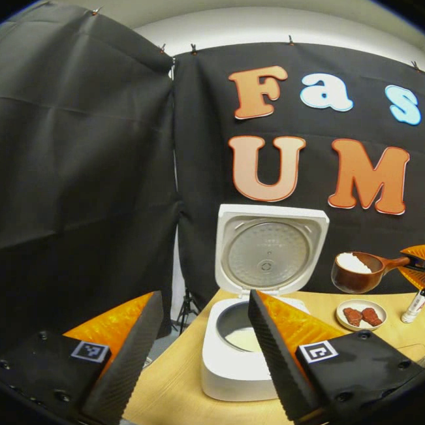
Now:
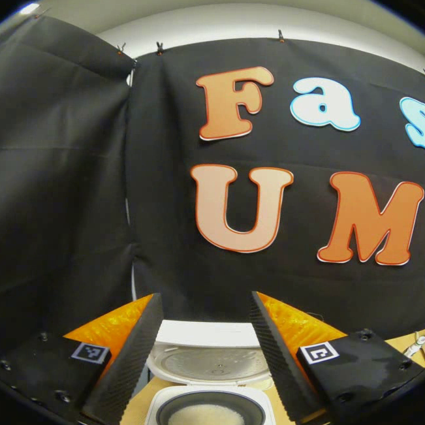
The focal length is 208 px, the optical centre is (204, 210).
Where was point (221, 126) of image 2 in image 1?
[251, 108]
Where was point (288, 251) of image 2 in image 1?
[305, 199]
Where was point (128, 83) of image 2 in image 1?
[171, 77]
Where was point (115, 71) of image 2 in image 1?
[160, 66]
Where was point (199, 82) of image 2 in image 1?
[231, 77]
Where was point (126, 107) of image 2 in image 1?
[172, 95]
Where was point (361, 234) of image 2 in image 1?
[360, 185]
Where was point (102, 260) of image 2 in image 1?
[156, 211]
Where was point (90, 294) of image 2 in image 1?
[145, 240]
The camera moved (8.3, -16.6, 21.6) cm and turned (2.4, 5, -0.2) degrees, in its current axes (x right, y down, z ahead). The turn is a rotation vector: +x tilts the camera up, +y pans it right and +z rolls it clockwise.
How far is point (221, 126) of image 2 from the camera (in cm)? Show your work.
Match in image 1: (251, 108)
Lens distortion: too large to triangulate
Estimated depth ≈ 66.9 cm
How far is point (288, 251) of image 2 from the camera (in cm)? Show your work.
Match in image 1: (305, 199)
Lens distortion: too large to triangulate
Estimated depth ≈ 61.4 cm
